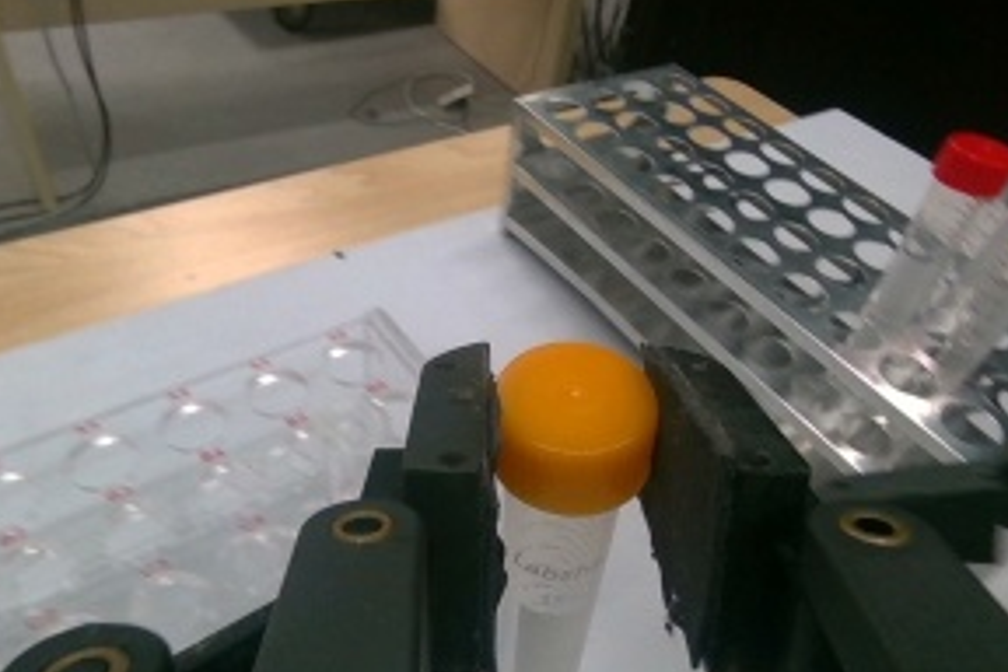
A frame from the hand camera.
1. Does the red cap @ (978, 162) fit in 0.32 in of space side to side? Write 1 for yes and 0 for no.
0
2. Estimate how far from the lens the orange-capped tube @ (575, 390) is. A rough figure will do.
Depth: 4 in.
